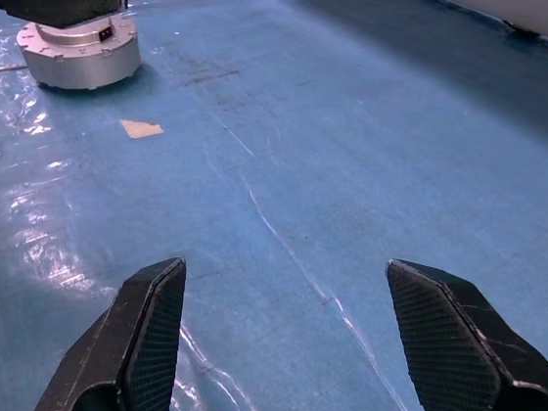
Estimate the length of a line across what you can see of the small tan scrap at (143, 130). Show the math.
Actual span ≈ 2.9 cm
Opposite edges: (124, 128), (161, 133)
Span in the image = √((161 - 124)² + (133 - 128)²) = 37 px
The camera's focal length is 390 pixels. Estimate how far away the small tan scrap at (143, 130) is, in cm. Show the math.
Distance = focal length × actual span / span in the image = 390 × 2.9 / 37 = 30.6 cm
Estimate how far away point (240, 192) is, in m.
0.255
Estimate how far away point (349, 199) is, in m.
0.255
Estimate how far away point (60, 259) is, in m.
0.209
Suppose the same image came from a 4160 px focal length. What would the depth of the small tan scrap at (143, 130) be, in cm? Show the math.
Distance = focal length × actual span / span in the image = 4160 × 2.9 / 37 = 326.1 cm
